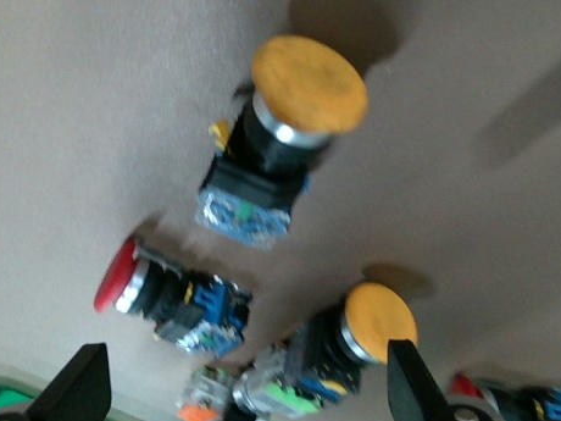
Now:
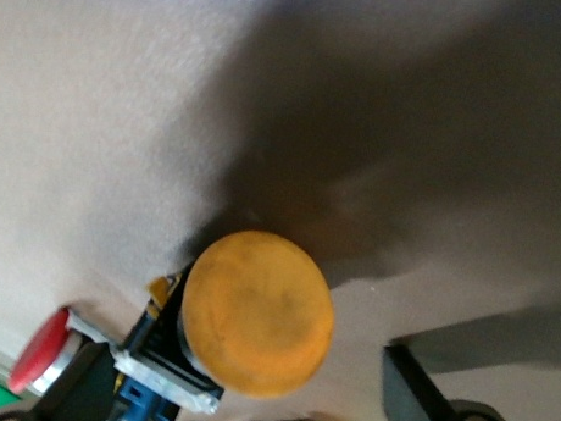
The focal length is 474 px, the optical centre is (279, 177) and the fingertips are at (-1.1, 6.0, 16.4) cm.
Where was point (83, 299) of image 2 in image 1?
[146, 218]
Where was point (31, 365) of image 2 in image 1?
[110, 290]
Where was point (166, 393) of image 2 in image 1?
[240, 232]
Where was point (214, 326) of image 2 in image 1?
[279, 78]
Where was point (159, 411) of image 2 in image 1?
[230, 314]
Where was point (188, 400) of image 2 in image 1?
[262, 228]
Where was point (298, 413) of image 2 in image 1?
[353, 273]
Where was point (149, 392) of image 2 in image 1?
[219, 289]
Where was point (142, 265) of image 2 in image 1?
[198, 139]
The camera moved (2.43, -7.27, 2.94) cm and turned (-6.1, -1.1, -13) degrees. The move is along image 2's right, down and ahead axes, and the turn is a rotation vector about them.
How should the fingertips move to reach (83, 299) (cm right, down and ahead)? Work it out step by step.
Match in image 1: (146, 218)
Lens distortion: small
Without the rotation = (146, 218) rotated by (6.1, 1.1, 13) degrees = (156, 138)
Disparity in y = 138 − 299 = -161 px
Pixels from centre = 138 − 177 = -39 px
Depth = (focal length × move down − pixels from centre × move ahead) ÷ disparity = (474 × (-7.27) − (-39) × 2.94) ÷ (-161) = (-3445.98 − (-114.66)) ÷ (-161) = -3331.32 ÷ (-161) = 20.7 cm
Right of the camera = (x − centre x) × depth ÷ focal length = (83 − 279) × 20.7 ÷ 474 = -8.6 cm
Down from the camera = (y − centre y) × depth ÷ focal length = (299 − 177) × 20.7 ÷ 474 = 5.3 cm
Offset = (right, down, depth) − fingertips = (-8.6, 5.3, 20.7) − (-1.1, 6.0, 16.4) = (-7.5, -0.7, 4.3) cm
If I closed now, would that point be between the fingertips? no
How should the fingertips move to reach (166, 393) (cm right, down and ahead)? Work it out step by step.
Match in image 1: (240, 232)
Lens distortion: small
Without the rotation = (240, 232) rotated by (6.1, 1.1, 13) degrees = (244, 173)
Disparity in y = 173 − 393 = -220 px
Pixels from centre = 173 − 177 = -4 px
Depth = (focal length × move down − pixels from centre × move ahead) ÷ disparity = (474 × (-7.27) − (-4) × 2.94) ÷ (-220) = (-3445.98 − (-11.76)) ÷ (-220) = -3434.22 ÷ (-220) = 15.6 cm
Right of the camera = (x − centre x) × depth ÷ focal length = (166 − 279) × 15.6 ÷ 474 = -3.7 cm
Down from the camera = (y − centre y) × depth ÷ focal length = (393 − 177) × 15.6 ÷ 474 = 7.1 cm
Offset = (right, down, depth) − fingertips = (-3.7, 7.1, 15.6) − (-1.1, 6.0, 16.4) = (-2.6, 1.1, -0.8) cm
If I closed now, would that point be between the fingertips? maybe
